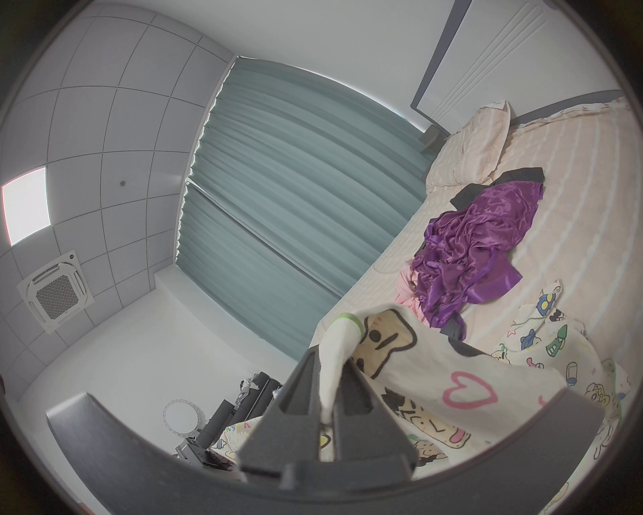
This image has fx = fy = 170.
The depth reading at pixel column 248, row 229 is 1.91 metres.
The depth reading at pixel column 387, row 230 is 1.54 metres.
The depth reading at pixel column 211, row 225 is 2.06 metres.
